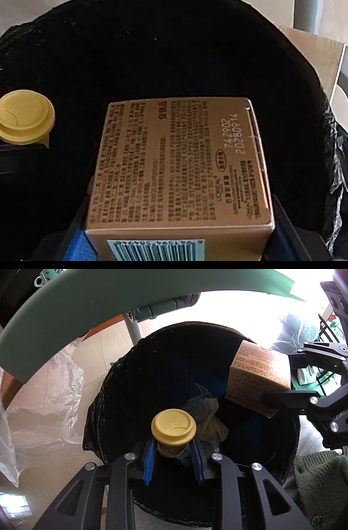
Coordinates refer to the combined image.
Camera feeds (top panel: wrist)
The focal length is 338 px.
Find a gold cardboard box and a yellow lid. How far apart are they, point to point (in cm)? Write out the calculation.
Gold cardboard box: at (182, 170), depth ≈ 10.5 cm
Yellow lid: at (22, 117), depth ≈ 16.1 cm
Offset in the image plane ≈ 8.5 cm
Depth offset = 16.1 − 10.5 = 5.6 cm
Total distance = √(offset in the image plane² + depth offset²) = √(8.5² + 5.6²) = 10.2 cm
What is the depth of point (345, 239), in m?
0.213
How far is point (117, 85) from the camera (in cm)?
26.4
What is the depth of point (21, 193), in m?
0.243
